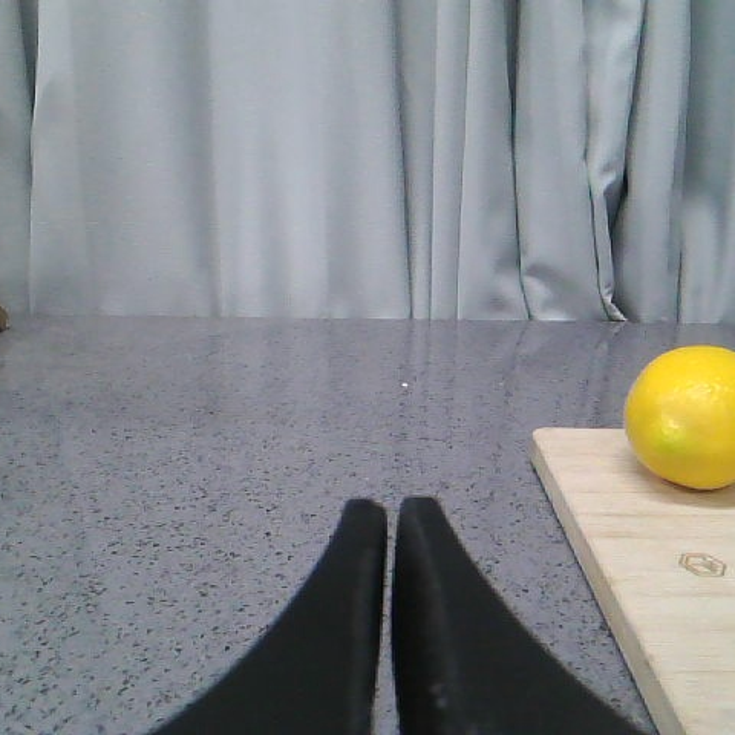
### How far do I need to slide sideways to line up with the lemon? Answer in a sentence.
The lateral offset of the lemon from the gripper fingertips is 13.8 centimeters right.

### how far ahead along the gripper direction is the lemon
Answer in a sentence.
Moving straight along its axis, the tool tip reaches the level of the lemon after 19.7 centimeters.

